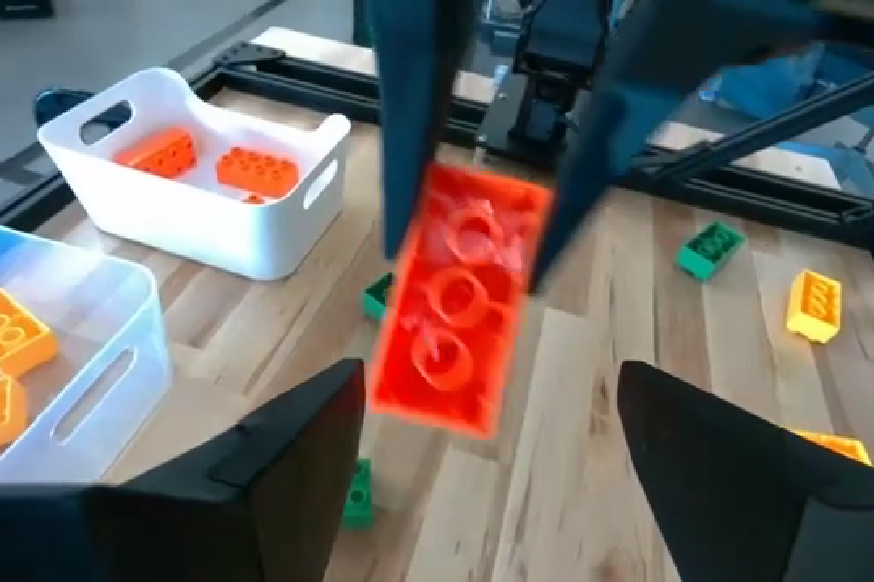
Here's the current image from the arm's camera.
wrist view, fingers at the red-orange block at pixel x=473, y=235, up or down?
up
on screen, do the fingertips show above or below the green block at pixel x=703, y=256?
below
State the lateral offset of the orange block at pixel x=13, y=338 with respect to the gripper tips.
left 286 mm
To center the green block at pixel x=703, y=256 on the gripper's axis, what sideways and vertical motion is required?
right 207 mm / down 68 mm
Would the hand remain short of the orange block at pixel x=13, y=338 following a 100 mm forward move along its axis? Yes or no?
yes
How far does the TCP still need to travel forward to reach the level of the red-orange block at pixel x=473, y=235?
25 mm
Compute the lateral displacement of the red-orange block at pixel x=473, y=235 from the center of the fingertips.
left 6 mm
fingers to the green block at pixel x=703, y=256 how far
408 mm
